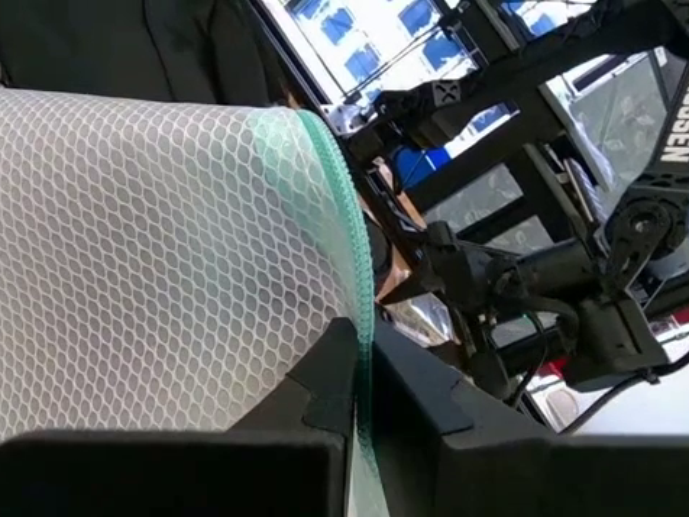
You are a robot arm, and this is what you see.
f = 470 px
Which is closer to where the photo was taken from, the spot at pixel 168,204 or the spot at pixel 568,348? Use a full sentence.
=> Measured from the camera, the closer of the spot at pixel 168,204 and the spot at pixel 568,348 is the spot at pixel 168,204.
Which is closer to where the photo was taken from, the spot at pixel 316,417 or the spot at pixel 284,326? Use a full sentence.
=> Measured from the camera, the closer of the spot at pixel 316,417 and the spot at pixel 284,326 is the spot at pixel 316,417.
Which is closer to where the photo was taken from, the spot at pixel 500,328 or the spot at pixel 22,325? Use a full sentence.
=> Measured from the camera, the closer of the spot at pixel 500,328 and the spot at pixel 22,325 is the spot at pixel 22,325.
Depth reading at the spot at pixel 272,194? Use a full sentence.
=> The distance from the camera to the spot at pixel 272,194 is 4.5 in.
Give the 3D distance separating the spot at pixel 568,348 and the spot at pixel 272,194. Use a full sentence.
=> distance from the spot at pixel 568,348 to the spot at pixel 272,194 is roughly 15.0 in
